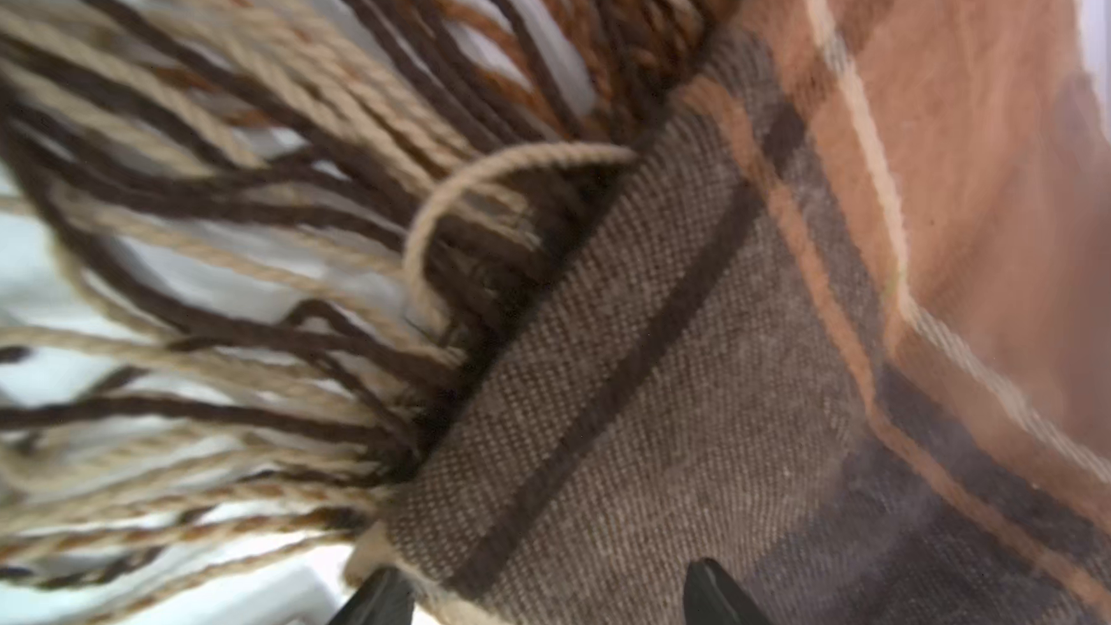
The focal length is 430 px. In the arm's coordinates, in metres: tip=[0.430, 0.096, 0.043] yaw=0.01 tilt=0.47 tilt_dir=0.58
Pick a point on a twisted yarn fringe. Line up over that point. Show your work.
Twisted yarn fringe: pixel (211, 238)
Where the gripper would land: (551, 576)
Error right in the picture: about -0.060 m
Error up in the picture: about 0.070 m
Picture right, in the arm's axes = (cos(yaw), sin(yaw)) = (cos(0.01), sin(0.01)) = (1.000, 0.010)
Picture up, in the arm's axes = (-sin(yaw), cos(yaw)) = (-0.010, 1.000)
Move = error right * picture right + error up * picture up = -0.060 * (1.000, 0.010) + 0.070 * (-0.010, 1.000) = (-0.061, 0.069) m
Target = tip + move = (0.430, 0.096) + (-0.061, 0.069) = (0.369, 0.165) m
Distance to move = sqrt((-0.061)^2 + 0.069^2) = 0.092 m
Already lined up (within 0.02 m)? 0.092 >= 0.02, so no
